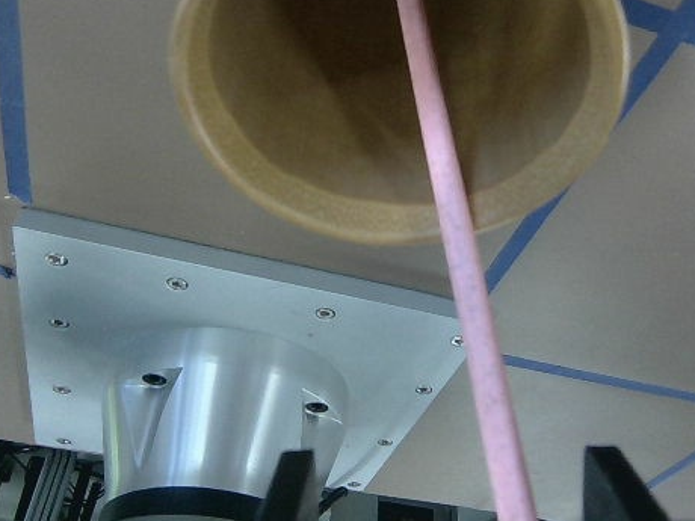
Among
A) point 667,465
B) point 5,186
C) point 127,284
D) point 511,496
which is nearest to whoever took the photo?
point 511,496

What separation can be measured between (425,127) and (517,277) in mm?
230

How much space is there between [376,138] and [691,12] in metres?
0.15

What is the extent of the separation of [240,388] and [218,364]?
0.02 metres

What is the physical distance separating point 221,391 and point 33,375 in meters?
0.14

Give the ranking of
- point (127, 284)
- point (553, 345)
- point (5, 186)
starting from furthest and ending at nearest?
point (553, 345) → point (127, 284) → point (5, 186)

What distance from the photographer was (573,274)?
0.36 metres

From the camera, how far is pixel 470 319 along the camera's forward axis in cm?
13.0

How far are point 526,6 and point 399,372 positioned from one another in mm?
293

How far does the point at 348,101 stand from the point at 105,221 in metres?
0.21

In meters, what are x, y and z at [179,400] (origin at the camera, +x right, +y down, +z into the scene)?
(-0.091, 0.076, 0.392)

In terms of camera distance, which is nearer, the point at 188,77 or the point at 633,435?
the point at 188,77

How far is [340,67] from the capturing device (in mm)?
184

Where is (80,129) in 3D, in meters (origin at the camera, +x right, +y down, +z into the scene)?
(-0.114, -0.057, 0.307)

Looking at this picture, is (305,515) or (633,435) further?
(633,435)

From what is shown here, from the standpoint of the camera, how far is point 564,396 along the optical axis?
463mm

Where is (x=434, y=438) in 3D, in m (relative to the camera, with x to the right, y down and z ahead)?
(0.065, 0.132, 0.522)

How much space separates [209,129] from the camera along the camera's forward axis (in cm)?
13.6

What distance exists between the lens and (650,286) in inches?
14.35

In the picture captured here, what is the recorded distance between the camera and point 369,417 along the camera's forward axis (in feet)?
1.57

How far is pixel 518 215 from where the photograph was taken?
5.73 inches

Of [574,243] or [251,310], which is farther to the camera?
[251,310]

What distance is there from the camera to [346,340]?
406 mm
